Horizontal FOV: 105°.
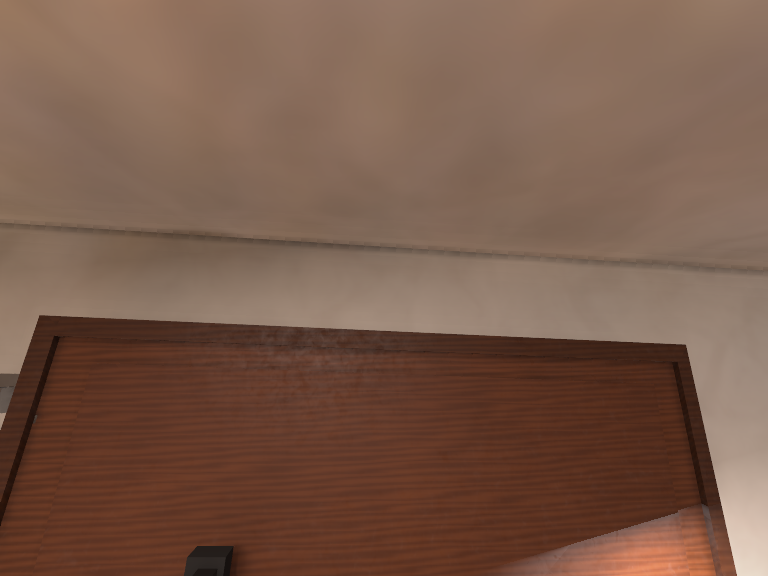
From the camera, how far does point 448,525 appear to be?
112.5 cm

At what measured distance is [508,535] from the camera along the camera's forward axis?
1.131m

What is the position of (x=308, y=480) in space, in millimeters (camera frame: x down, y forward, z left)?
(742, 1129, 291)

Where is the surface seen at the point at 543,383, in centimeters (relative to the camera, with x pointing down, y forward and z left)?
(41.9, 128.7, -70.0)

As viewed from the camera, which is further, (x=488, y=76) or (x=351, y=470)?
(x=351, y=470)

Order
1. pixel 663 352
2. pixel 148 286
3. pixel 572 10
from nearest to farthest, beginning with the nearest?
1. pixel 572 10
2. pixel 663 352
3. pixel 148 286

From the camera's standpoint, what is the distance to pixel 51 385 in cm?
115.7

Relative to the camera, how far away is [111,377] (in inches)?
46.08

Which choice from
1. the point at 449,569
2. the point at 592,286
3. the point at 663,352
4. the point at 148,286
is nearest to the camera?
the point at 449,569

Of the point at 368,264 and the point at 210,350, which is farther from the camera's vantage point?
the point at 368,264

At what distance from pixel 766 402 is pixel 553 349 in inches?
52.77

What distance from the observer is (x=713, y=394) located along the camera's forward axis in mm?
1549

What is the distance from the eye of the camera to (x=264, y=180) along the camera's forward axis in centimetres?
106.9

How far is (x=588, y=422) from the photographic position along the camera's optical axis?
1.259 m

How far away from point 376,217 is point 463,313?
0.691 m

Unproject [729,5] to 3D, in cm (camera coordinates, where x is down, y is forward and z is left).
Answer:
(-49.7, 51.6, -60.8)

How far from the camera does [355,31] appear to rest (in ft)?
1.899

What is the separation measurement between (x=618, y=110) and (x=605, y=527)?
4.876 feet

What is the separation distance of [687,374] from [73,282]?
9.692 ft

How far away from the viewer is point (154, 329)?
1.213m

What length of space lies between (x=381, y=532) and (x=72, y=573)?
1.069 m

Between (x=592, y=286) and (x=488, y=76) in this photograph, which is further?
(x=592, y=286)

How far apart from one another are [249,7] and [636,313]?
209.1cm
